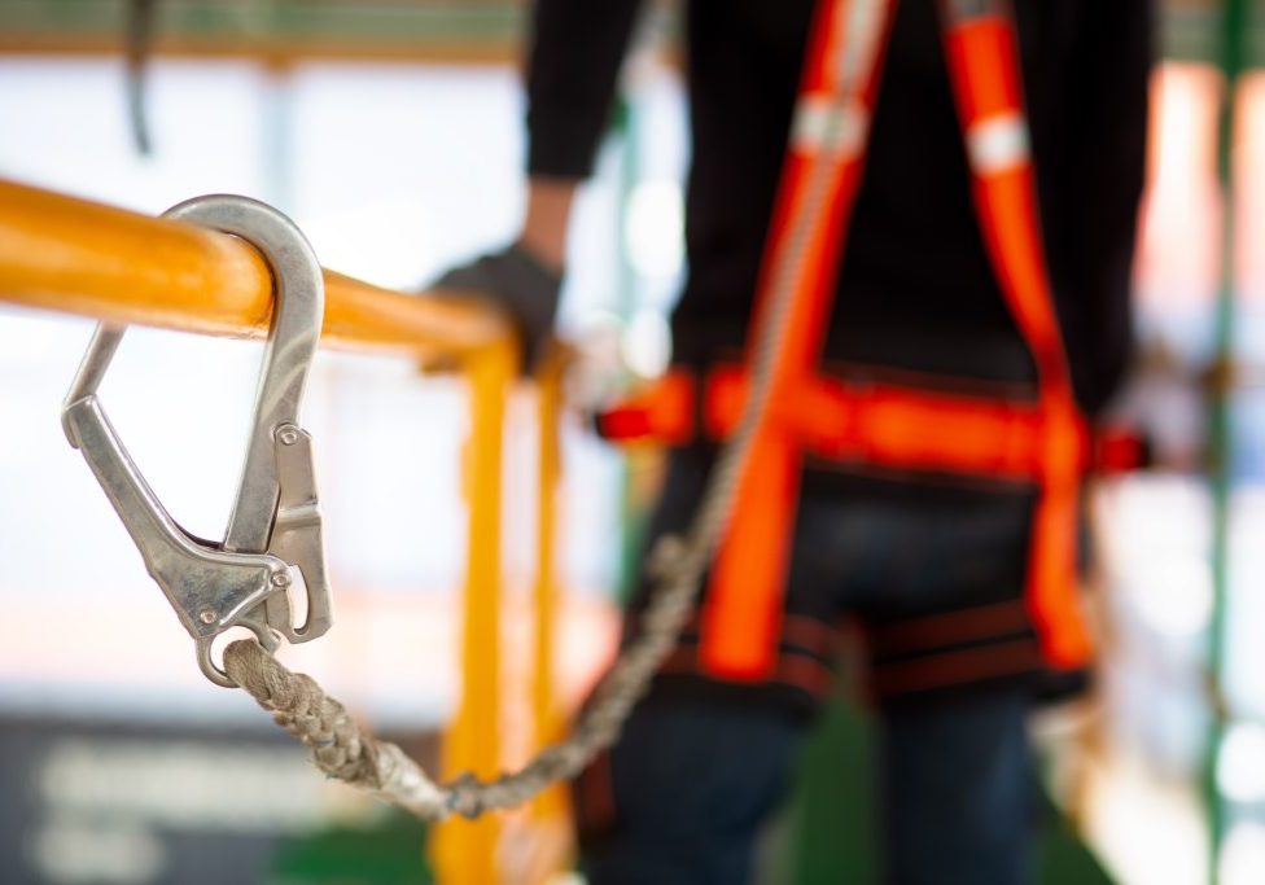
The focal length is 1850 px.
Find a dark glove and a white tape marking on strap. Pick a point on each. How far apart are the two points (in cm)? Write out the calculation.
Dark glove: at (513, 293), depth ≈ 141.8 cm
White tape marking on strap: at (830, 125), depth ≈ 130.5 cm
Difference across the image ≈ 25.5 cm
Depth difference = 141.8 - 130.5 = 11.3 cm
Distance = sqrt(difference across the image^2 + depth difference^2) = sqrt(25.5^2 + 11.3^2) = 27.9 cm
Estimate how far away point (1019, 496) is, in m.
1.397
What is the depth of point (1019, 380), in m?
1.384
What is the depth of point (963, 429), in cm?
137.2
